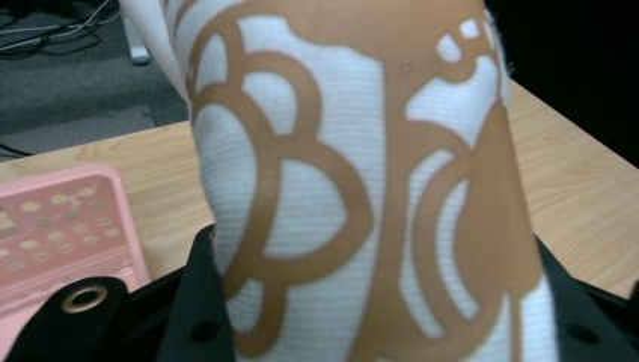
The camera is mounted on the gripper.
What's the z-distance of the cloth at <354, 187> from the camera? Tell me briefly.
Roughly 4.6cm.
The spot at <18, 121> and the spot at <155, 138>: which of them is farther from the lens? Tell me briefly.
That would be the spot at <18, 121>.
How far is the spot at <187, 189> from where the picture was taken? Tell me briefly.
Looks like 30.8cm.
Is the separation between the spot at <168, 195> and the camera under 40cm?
yes
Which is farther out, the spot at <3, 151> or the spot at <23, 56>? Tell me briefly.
Probably the spot at <23, 56>.
